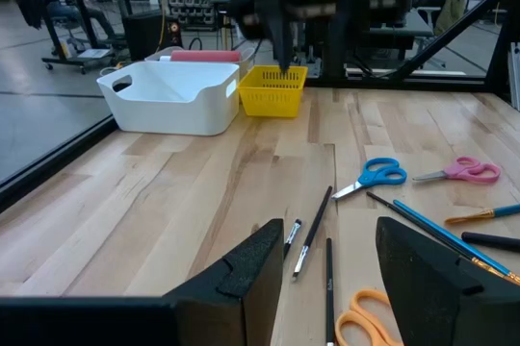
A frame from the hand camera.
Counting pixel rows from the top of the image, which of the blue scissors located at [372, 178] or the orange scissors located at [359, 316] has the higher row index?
the orange scissors
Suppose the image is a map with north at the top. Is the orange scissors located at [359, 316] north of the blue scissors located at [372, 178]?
no
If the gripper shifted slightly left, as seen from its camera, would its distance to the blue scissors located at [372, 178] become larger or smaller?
larger
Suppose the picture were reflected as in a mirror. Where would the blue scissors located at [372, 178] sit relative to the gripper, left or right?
left
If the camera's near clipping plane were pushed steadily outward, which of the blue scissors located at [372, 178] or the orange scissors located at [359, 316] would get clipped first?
the orange scissors
